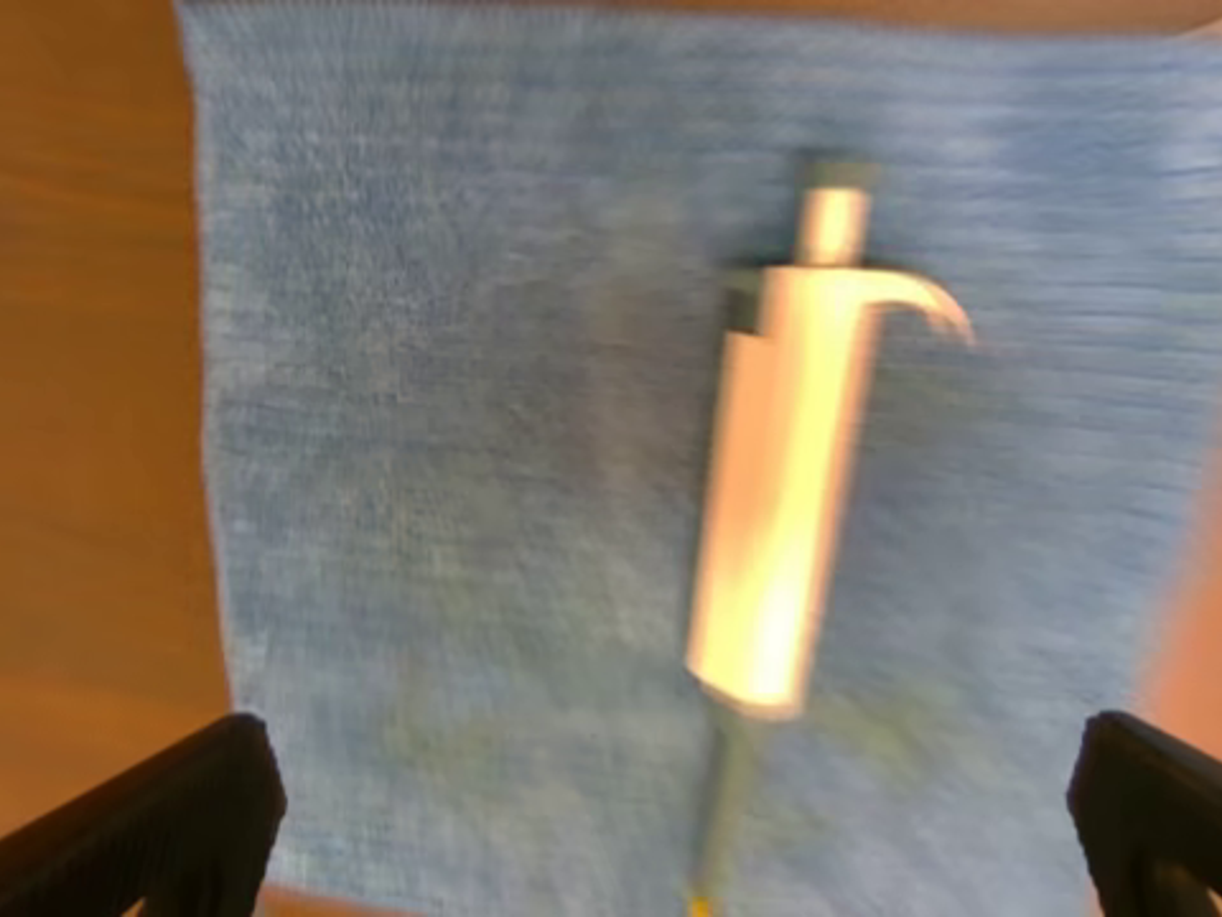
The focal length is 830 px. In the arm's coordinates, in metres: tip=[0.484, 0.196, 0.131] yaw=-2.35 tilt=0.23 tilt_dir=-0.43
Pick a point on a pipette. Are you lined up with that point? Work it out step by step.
Pipette: pixel (775, 510)
Where the gripper would land: (727, 476)
Offset right in the picture ≈ 0.013 m
Offset up in the picture ≈ -0.006 m
Picture right, in the arm's axes = (cos(yaw), sin(yaw)) = (cos(-2.35), sin(-2.35)) = (-0.703, -0.711)
Picture up, in the arm's axes = (-sin(yaw), cos(yaw)) = (0.711, -0.703)
Move = offset right × picture right + offset up × picture up = 0.013 × (-0.703, -0.711) + (-0.006) × (0.711, -0.703) = (-0.013, -0.005) m
New position = tip + move = (0.484, 0.196) + (-0.013, -0.005) = (0.471, 0.191) m
Length of the move = √((-0.013)² + (-0.005)²) = 0.014 m
Lined up (within 0.02 m)? 0.014 < 0.02, so yes
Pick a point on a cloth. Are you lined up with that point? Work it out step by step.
Cloth: pixel (418, 383)
Where the gripper would land: (727, 476)
Offset right in the picture ≈ -0.088 m
Offset up in the picture ≈ 0.023 m
Picture right, in the arm's axes = (cos(yaw), sin(yaw)) = (cos(-2.35), sin(-2.35)) = (-0.703, -0.711)
Picture up, in the arm's axes = (-sin(yaw), cos(yaw)) = (0.711, -0.703)
Move = offset right × picture right + offset up × picture up = -0.088 × (-0.703, -0.711) + 0.023 × (0.711, -0.703) = (0.078, 0.046) m
New position = tip + move = (0.484, 0.196) + (0.078, 0.046) = (0.562, 0.242) m
Length of the move = √(0.078² + 0.046²) = 0.091 m
Lined up (within 0.02 m)? 0.091 ≥ 0.02, so no
